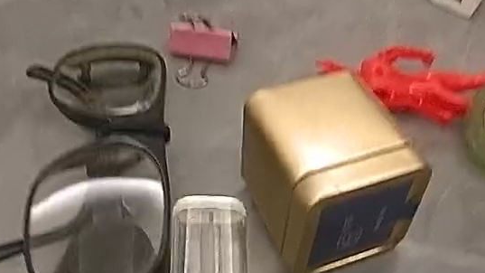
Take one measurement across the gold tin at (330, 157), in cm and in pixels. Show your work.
Physical size ~ 6.7 cm
Endpoints: (305, 77), (363, 259)
Apparent size = sqrt((363 - 305)**2 + (259 - 77)**2) = 191 px
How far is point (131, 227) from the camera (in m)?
0.184
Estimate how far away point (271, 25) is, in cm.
30.2
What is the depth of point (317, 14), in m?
0.311
